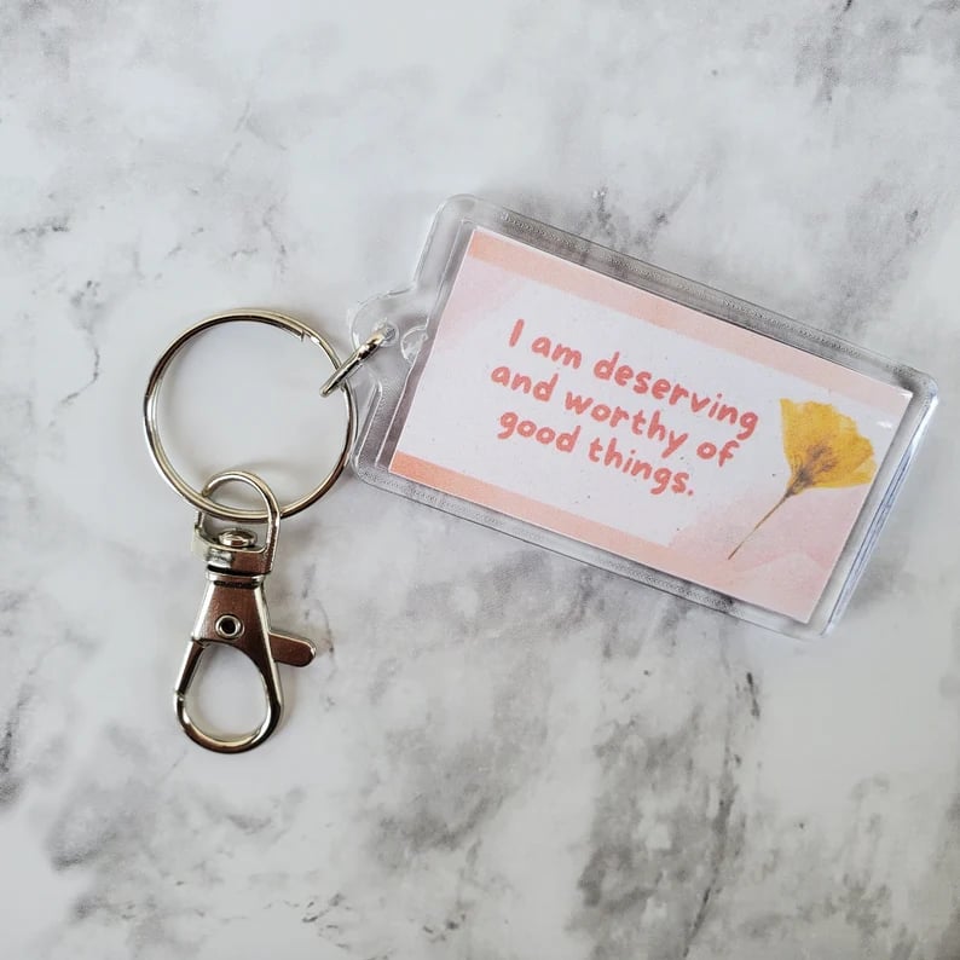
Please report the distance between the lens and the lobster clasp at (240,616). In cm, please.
around 16.8cm

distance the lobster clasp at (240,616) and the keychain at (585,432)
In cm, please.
around 4.8cm

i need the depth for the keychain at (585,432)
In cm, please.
around 16.7cm

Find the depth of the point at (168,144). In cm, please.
around 16.7cm

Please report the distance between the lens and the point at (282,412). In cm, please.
around 17.0cm

